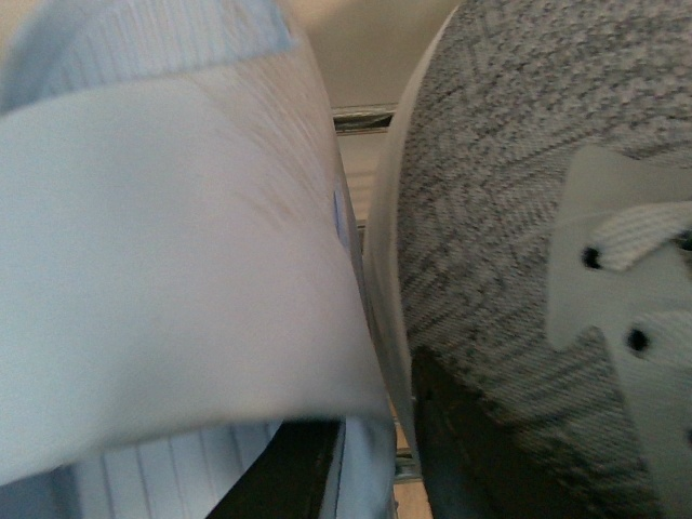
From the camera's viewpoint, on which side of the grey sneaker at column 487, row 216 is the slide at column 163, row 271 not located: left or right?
right

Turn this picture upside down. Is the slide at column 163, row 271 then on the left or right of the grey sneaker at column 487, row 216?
right

